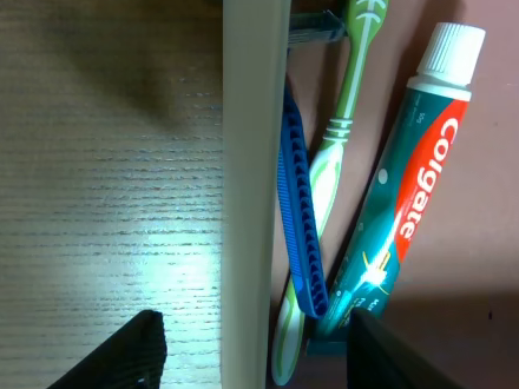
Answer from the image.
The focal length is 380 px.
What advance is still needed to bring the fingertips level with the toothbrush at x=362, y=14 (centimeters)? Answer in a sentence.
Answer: Moving straight along its axis, the tool tip reaches the level of the toothbrush at x=362, y=14 after 7.2 centimeters.
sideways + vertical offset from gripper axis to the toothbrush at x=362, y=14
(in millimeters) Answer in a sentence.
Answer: To center the toothbrush at x=362, y=14 on the tool axis, the gripper moves 40 millimeters right and 70 millimeters up.
